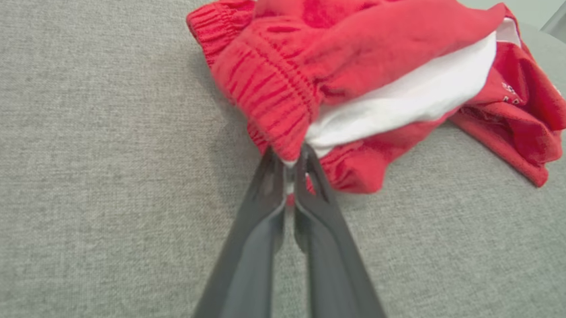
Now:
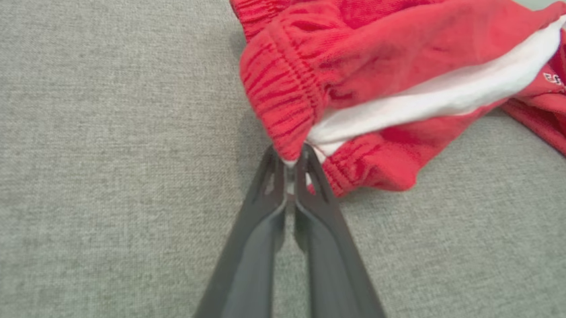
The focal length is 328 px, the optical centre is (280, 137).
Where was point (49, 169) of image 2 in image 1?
out of view
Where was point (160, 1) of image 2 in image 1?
[116, 20]
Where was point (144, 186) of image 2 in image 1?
[84, 214]
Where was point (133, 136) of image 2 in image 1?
[76, 162]
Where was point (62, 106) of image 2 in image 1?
[4, 132]
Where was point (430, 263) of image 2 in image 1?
[374, 282]
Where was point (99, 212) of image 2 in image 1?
[36, 242]
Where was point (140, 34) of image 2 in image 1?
[91, 55]
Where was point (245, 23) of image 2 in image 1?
[203, 42]
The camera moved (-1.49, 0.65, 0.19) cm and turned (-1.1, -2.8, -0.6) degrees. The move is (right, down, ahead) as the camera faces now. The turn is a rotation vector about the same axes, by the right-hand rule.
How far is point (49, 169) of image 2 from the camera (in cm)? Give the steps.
In image 1: out of view, so can't triangulate
Depth ~ 10.6 cm
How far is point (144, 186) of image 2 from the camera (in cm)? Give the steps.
In image 1: (84, 214)
Lens distortion: small
Corrected for the turn = (84, 214) rotated by (1.1, 2.8, 0.6) degrees = (105, 203)
Shift in x = 105 - 144 = -39 px
Pixels from centre = 105 - 280 = -175 px
Depth = (focal length * move right - pixels from centre * move ahead) / shift = (328 * (-1.49) - (-175) * 0.19) / (-39) = (-488.72 - (-33.25)) / (-39) = -455.47 / (-39) = 11.7 cm
